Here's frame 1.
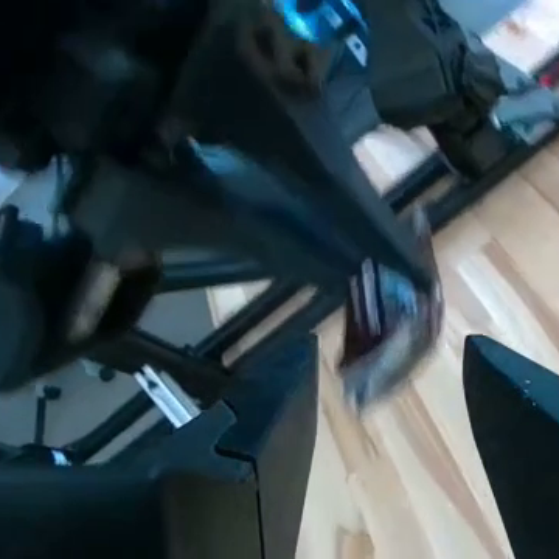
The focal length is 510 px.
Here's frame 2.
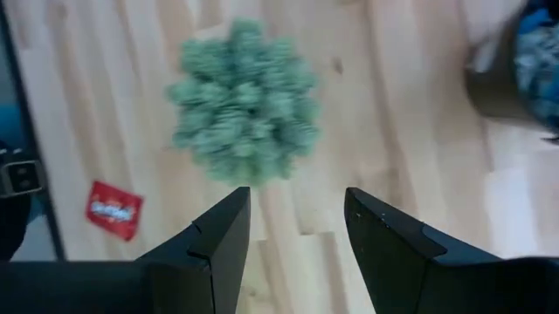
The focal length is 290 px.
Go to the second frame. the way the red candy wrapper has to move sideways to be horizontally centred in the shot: right.
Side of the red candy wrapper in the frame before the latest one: right.
